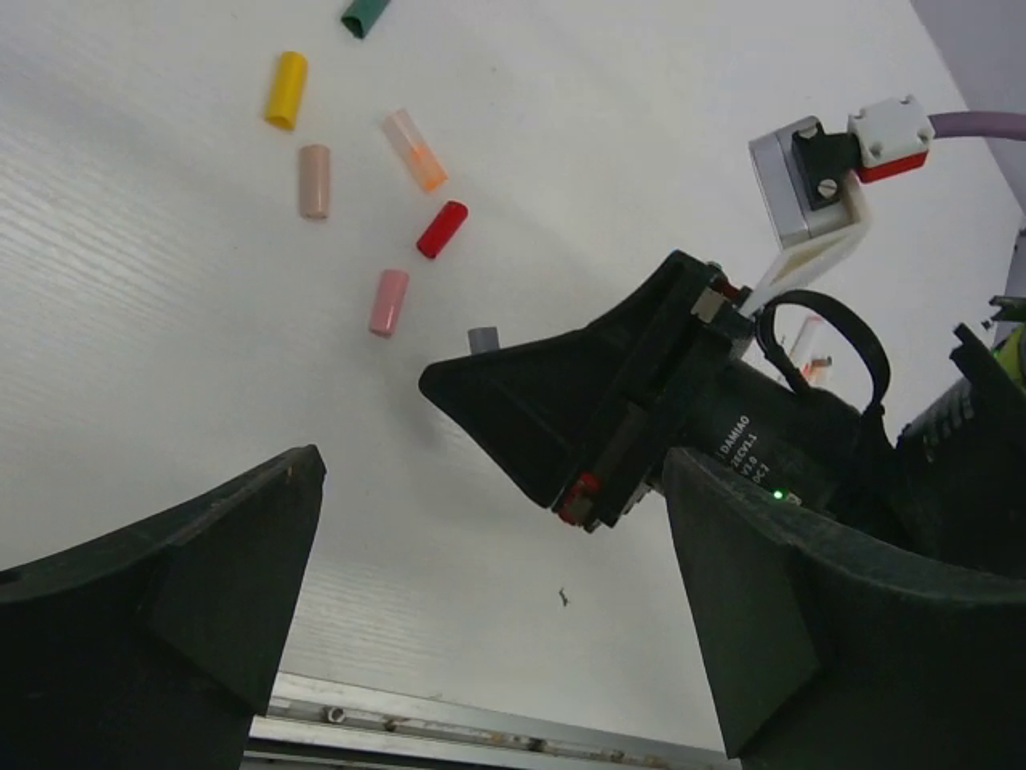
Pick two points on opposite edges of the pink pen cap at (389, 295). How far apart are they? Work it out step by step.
Actual size ~ 3.2 cm
Endpoints: (380, 335), (396, 270)
Apparent size = sqrt((396 - 380)**2 + (335 - 270)**2) = 67 px
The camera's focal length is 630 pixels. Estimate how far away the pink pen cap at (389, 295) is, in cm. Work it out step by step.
Depth = focal length * actual size / apparent size = 630 * 3.2 / 67 = 30.1 cm
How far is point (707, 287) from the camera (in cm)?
19.0
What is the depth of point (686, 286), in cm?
19.6
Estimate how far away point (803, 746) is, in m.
0.083
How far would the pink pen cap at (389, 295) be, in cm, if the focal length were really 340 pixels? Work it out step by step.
Depth = focal length * actual size / apparent size = 340 * 3.2 / 67 = 16.2 cm
